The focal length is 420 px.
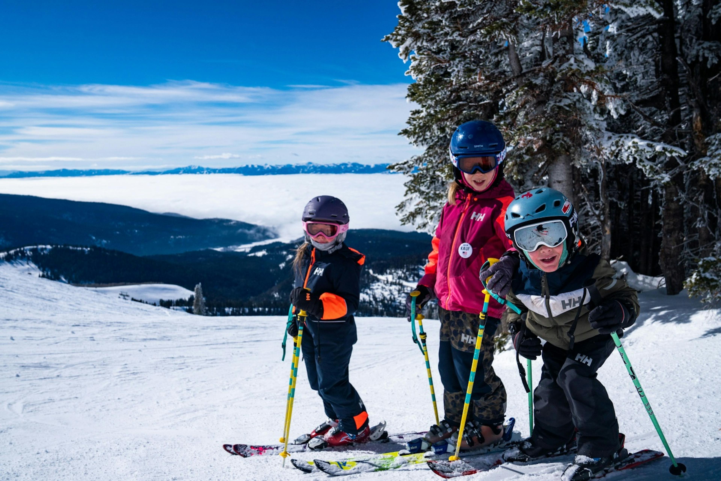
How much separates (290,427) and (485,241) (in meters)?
3.73

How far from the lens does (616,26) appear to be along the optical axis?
1118 centimetres

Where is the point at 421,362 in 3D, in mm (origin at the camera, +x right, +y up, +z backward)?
(1458, -2898, -10094)

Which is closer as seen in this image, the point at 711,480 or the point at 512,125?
the point at 711,480

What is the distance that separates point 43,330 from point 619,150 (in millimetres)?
17592

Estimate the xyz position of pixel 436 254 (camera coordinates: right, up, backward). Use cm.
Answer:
(70, -13, -390)

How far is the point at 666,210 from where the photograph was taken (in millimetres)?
9570

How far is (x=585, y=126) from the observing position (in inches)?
282

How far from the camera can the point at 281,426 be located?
229 inches

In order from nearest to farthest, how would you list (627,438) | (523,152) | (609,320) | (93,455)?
(609,320)
(627,438)
(93,455)
(523,152)

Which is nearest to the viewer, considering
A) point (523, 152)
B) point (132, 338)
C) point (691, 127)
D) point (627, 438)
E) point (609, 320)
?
point (609, 320)

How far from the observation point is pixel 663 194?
1035 cm

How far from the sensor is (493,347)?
11.7ft

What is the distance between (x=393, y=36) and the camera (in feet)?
28.9

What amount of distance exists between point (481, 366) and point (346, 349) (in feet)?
4.04

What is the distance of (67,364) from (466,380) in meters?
11.5

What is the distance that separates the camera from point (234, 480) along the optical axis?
3.44m

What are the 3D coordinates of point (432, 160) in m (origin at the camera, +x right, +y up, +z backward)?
(1.80, 2.00, -10.59)

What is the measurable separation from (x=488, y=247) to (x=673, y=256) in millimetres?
8191

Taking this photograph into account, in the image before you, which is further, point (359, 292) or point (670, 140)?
point (670, 140)

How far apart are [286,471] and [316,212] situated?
2252mm

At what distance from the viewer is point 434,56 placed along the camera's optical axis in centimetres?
870

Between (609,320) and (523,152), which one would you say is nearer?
(609,320)
